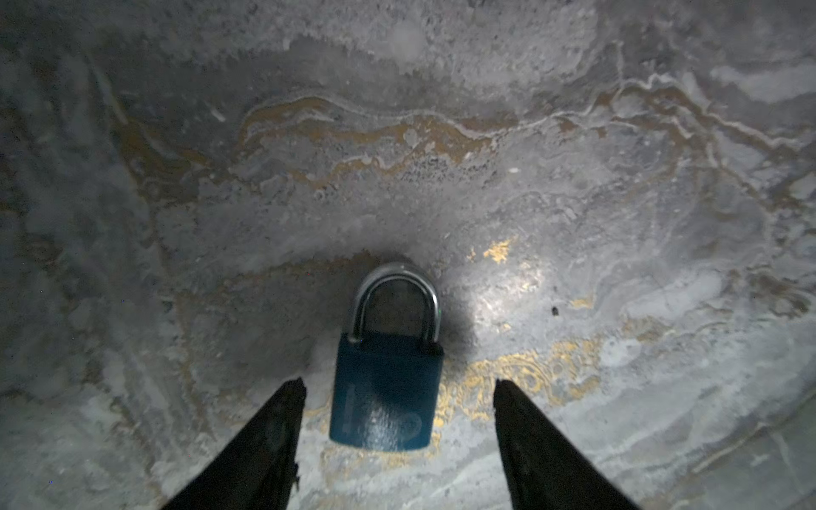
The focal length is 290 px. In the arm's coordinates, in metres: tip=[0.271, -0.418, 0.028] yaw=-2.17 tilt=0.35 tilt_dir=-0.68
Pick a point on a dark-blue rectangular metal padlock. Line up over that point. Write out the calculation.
Dark-blue rectangular metal padlock: at (383, 393)
Where the gripper would land: (398, 397)
Offset right in the image ≈ -0.005 m
Offset up in the image ≈ 0.002 m
Image right, in the arm's axes = (cos(yaw), sin(yaw)) = (cos(-2.17), sin(-2.17)) = (-0.564, -0.826)
Image up, in the arm's axes = (-sin(yaw), cos(yaw)) = (0.826, -0.564)
Move = offset right × image right + offset up × image up = -0.005 × (-0.564, -0.826) + 0.002 × (0.826, -0.564) = (0.004, 0.003) m
Goal = tip + move = (0.271, -0.418) + (0.004, 0.003) = (0.275, -0.415) m
Length of the move = √(0.004² + 0.003²) = 0.005 m
Lined up before moving (within 0.02 m)? 0.005 < 0.02, so yes
